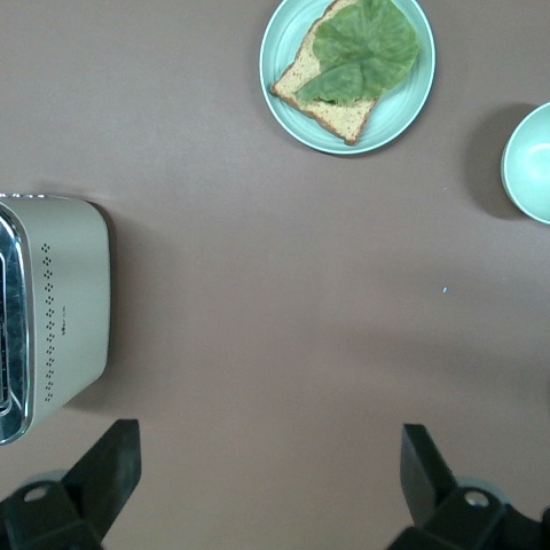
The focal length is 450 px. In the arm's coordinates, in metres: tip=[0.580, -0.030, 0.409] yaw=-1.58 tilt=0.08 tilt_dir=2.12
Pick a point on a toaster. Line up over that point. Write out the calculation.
Toaster: pixel (18, 262)
Spot straight below the gripper: (312, 287)
Offset right in the image ≈ -0.264 m
Offset up in the image ≈ 0.051 m
Image right, in the arm's axes = (cos(yaw), sin(yaw)) = (cos(-1.58), sin(-1.58)) = (-0.009, -1.000)
Image up, in the arm's axes = (-sin(yaw), cos(yaw)) = (1.000, -0.009)
Move = offset right × image right + offset up × image up = -0.264 × (-0.009, -1.000) + 0.051 × (1.000, -0.009) = (0.053, 0.264) m
Target = tip + move = (0.580, -0.030) + (0.053, 0.264) = (0.633, 0.234) m
Length of the move = √(0.053² + 0.264²) = 0.269 m
Lined up to begin with (within 0.02 m)? 0.269 ≥ 0.02, so no
